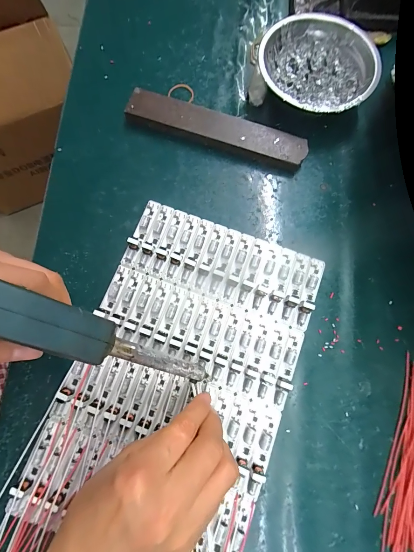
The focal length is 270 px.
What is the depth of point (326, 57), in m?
0.293
